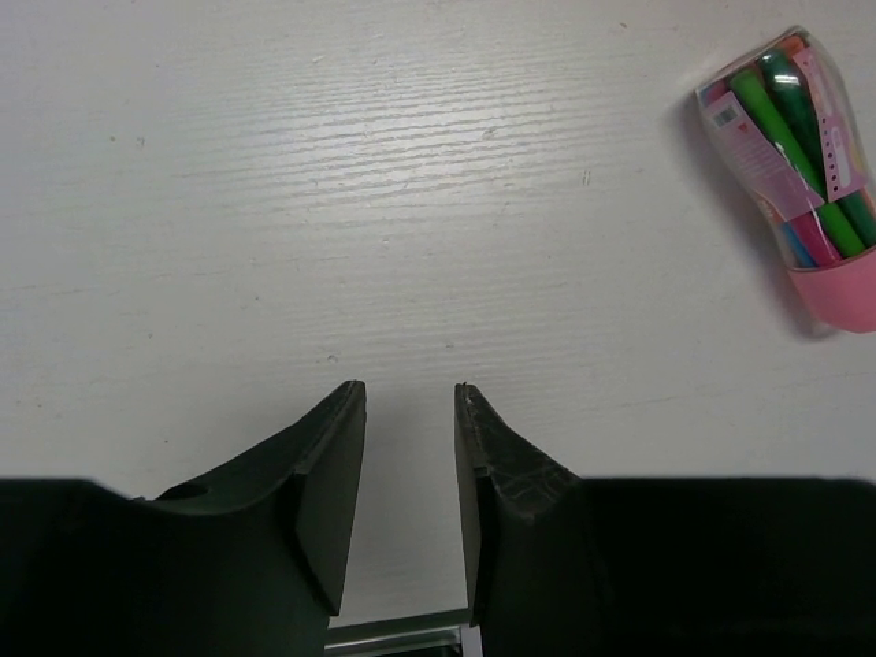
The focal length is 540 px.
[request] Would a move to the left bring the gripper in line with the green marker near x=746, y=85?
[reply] no
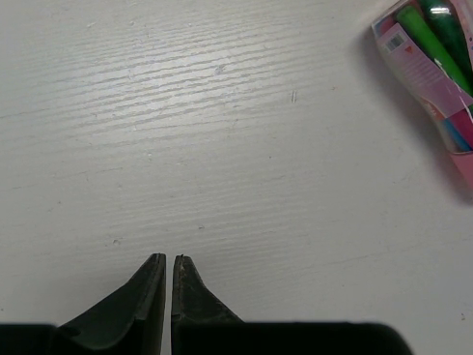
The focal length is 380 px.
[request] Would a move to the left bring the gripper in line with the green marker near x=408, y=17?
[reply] no
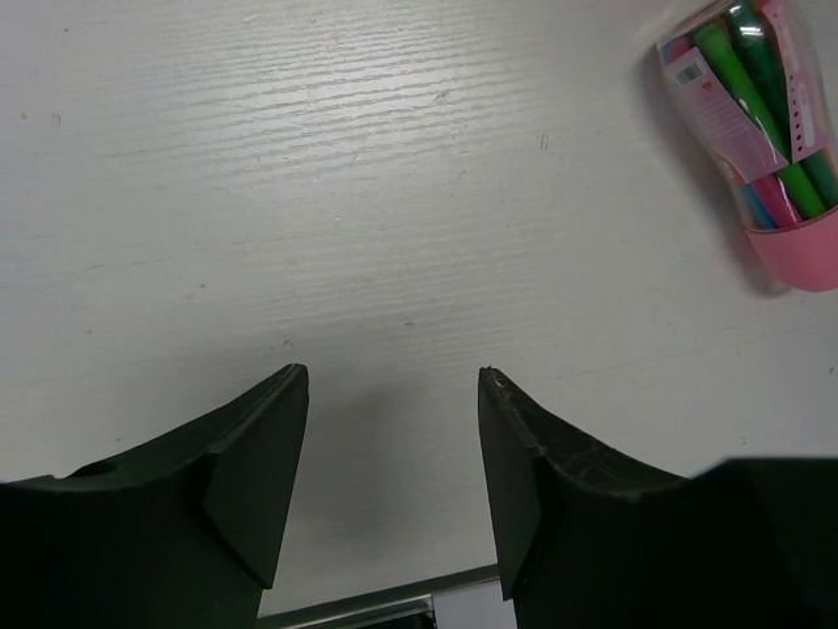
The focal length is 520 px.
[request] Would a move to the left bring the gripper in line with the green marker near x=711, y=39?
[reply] no
